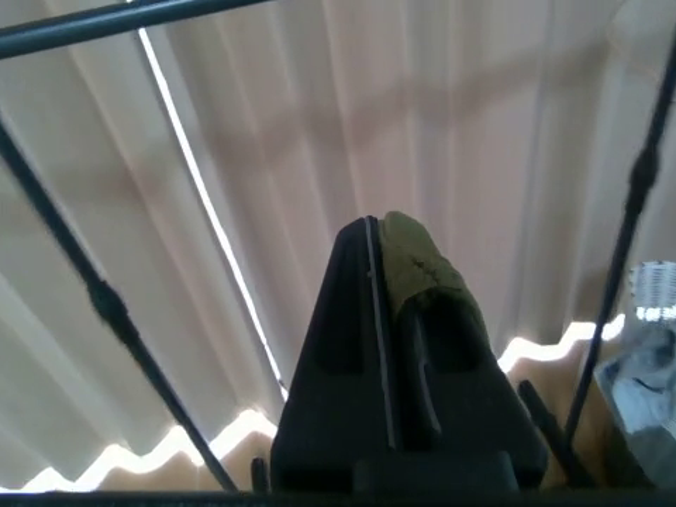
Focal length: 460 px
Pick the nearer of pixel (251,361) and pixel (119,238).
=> pixel (119,238)
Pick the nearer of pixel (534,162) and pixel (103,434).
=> pixel (534,162)
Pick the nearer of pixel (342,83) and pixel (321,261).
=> pixel (342,83)
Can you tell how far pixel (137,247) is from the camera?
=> 85.2 centimeters
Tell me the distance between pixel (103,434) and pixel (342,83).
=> 107.1 centimeters
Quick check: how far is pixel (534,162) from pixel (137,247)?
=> 77.7 centimeters
